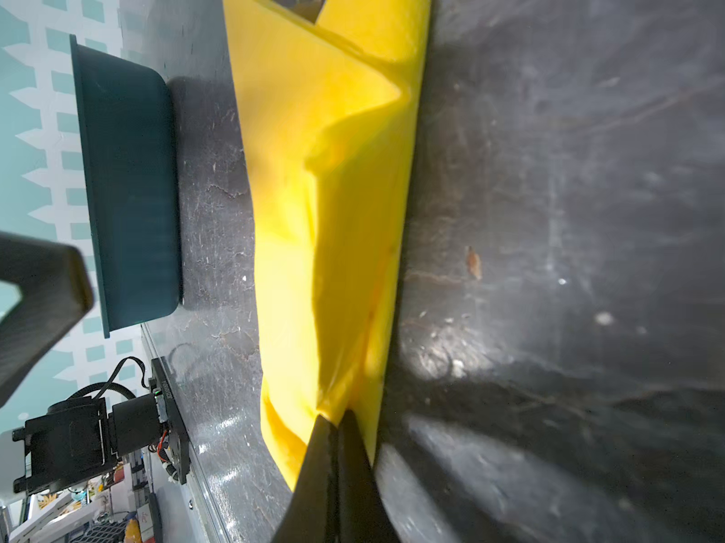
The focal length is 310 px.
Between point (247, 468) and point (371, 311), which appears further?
point (247, 468)

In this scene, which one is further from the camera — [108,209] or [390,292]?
[108,209]

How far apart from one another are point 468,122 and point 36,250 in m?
0.103

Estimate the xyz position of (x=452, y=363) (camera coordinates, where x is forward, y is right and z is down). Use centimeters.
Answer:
(7.9, 2.2, 2.1)

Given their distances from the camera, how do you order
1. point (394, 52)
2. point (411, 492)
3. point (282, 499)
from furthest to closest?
1. point (282, 499)
2. point (411, 492)
3. point (394, 52)

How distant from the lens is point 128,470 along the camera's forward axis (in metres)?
1.043

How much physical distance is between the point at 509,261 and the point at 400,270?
0.029 metres

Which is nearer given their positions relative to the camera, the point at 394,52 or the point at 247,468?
the point at 394,52

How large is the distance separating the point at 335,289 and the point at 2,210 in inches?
28.18

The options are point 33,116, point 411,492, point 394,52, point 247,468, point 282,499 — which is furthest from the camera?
point 33,116

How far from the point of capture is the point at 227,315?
7.88 inches

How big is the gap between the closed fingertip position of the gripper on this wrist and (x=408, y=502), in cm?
2.9

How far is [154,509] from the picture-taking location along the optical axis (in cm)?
66.9

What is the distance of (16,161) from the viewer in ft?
1.498

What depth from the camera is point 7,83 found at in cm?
42.9

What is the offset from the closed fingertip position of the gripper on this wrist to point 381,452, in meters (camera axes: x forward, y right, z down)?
(0.007, 0.015, 0.009)

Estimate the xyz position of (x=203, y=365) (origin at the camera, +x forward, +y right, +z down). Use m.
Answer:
(0.262, -0.142, 0.078)

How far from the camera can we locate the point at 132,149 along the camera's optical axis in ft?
0.755

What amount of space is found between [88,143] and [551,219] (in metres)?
0.293

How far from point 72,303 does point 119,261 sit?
223 mm

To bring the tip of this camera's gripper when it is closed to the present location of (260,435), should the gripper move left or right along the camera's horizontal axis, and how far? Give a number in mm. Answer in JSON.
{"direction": "left", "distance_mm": 52}

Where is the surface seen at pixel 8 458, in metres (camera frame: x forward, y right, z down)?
(0.287, -0.361, 0.179)

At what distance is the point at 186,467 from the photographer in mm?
358

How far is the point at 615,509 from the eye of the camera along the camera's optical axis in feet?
0.194

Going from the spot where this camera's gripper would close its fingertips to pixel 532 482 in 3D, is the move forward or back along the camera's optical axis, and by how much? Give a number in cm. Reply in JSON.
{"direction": "back", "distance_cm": 2.7}

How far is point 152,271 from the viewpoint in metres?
0.263
